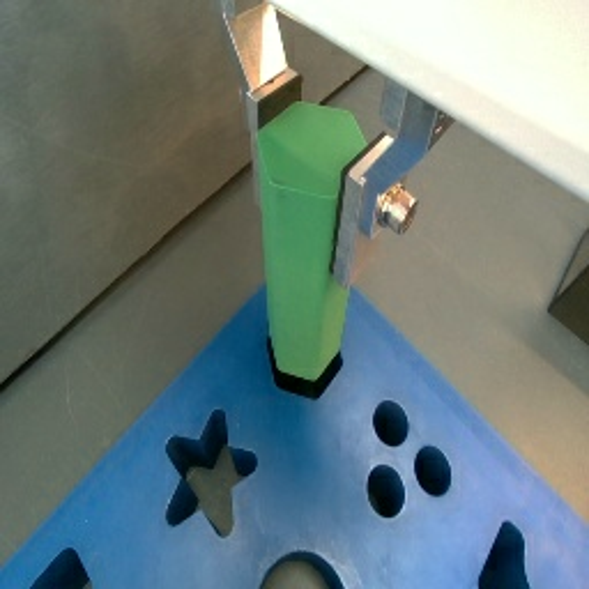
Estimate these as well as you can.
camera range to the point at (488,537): 7 in
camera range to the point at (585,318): 10 in
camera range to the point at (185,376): 8 in
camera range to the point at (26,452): 9 in
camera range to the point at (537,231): 12 in
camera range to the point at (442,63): 3 in
